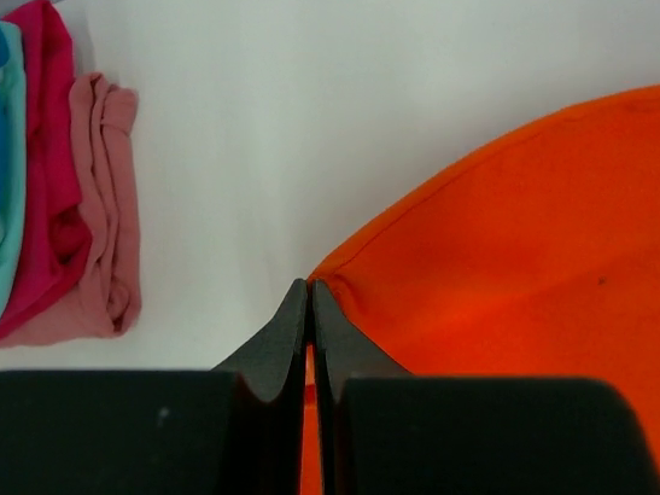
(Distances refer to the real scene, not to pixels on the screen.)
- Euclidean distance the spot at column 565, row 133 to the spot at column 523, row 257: 6.6 centimeters
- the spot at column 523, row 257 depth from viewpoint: 25.1 centimeters
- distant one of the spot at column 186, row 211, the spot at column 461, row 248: the spot at column 186, row 211
